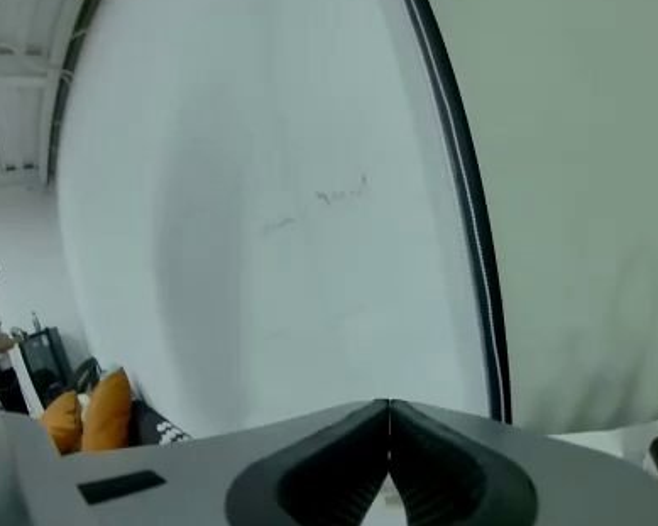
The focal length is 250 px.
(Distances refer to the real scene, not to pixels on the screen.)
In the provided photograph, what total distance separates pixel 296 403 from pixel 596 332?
0.368 meters

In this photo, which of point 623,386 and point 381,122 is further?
point 623,386

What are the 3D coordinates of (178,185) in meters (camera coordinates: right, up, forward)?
(-0.187, 0.095, 0.304)

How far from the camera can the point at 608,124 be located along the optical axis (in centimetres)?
16.1

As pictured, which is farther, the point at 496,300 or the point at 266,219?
the point at 496,300

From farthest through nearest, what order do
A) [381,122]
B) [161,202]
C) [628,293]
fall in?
[161,202], [628,293], [381,122]

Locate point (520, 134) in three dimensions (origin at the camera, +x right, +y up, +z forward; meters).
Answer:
(0.209, 0.154, 0.224)

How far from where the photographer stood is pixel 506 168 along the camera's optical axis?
9.45 inches

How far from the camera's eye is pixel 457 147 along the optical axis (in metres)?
0.268

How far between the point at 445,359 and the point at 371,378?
0.065 metres

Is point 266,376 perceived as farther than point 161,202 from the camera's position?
No

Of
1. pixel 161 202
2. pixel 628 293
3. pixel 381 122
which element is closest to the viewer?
pixel 381 122

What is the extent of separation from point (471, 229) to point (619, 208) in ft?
0.607

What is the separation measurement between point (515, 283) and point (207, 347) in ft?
1.344

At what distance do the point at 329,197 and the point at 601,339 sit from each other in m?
0.360

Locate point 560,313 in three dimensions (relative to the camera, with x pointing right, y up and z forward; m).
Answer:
(0.276, -0.061, 0.225)

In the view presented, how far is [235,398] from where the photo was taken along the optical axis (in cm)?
32.9

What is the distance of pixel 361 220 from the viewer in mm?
169

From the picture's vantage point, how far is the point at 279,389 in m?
0.263

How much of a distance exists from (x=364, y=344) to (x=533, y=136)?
0.958 ft

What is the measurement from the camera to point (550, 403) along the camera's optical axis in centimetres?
23.9

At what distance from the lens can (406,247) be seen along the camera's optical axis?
0.153 m

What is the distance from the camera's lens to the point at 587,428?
20.6 centimetres
